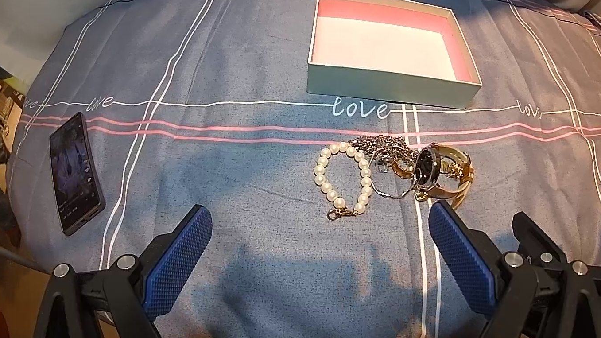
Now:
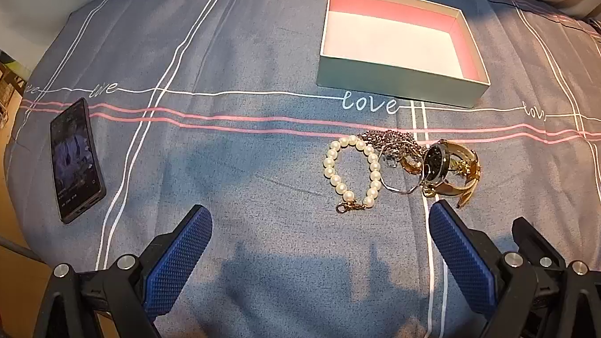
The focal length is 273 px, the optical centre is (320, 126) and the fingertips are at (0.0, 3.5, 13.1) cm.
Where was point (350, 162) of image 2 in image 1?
[340, 169]
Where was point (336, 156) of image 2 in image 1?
[326, 163]
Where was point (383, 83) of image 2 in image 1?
[373, 88]
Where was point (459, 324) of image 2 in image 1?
[457, 326]
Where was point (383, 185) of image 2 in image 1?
[374, 191]
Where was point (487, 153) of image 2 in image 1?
[481, 154]
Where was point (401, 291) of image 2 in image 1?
[394, 295]
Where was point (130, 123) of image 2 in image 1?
[126, 136]
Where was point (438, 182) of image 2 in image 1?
[430, 186]
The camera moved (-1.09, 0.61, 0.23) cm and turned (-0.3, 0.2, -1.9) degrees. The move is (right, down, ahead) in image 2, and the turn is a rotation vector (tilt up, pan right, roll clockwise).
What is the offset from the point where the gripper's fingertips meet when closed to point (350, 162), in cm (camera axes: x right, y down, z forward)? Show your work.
Same point in image 1: (340, 169)
Lens distortion: small
With the camera's turn undone = (340, 169) rotated by (0.3, -0.2, 1.9) degrees = (338, 168)
Shift in x = 338 - 350 = -12 px
Pixels from centre = 338 - 320 = 18 px
Depth = (focal length * move right - pixels from centre * move ahead) / shift = (273 * (-1.09) - 18 * 0.23) / (-12) = (-297.57 - 4.14) / (-12) = -301.71 / (-12) = 25.1 cm
Right of the camera = (x - centre x) * depth / focal length = (350 - 320) * 25.1 / 273 = 2.8 cm
Down from the camera = (y - centre y) * depth / focal length = (162 - 126) * 25.1 / 273 = 3.3 cm
From the fingertips = (right, down, depth) - fingertips = (2.8, 3.3, 25.1) - (0.0, 3.5, 13.1) = (2.8, -0.2, 12.0) cm
Would the fingertips close on that exact spot? no
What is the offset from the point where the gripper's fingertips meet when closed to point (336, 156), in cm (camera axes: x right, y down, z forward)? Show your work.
Same point in image 1: (326, 163)
Lens distortion: small
With the camera's turn undone = (326, 163) rotated by (0.3, -0.2, 1.9) degrees = (324, 162)
Shift in x = 324 - 336 = -12 px
Pixels from centre = 324 - 320 = 4 px
Depth = (focal length * move right - pixels from centre * move ahead) / shift = (273 * (-1.09) - 4 * 0.23) / (-12) = (-297.57 - 0.92) / (-12) = -298.49 / (-12) = 24.9 cm
Right of the camera = (x - centre x) * depth / focal length = (336 - 320) * 24.9 / 273 = 1.5 cm
Down from the camera = (y - centre y) * depth / focal length = (156 - 126) * 24.9 / 273 = 2.7 cm
From the fingertips = (right, down, depth) - fingertips = (1.5, 2.7, 24.9) - (0.0, 3.5, 13.1) = (1.5, -0.8, 11.8) cm
Would the fingertips close on that exact spot? no
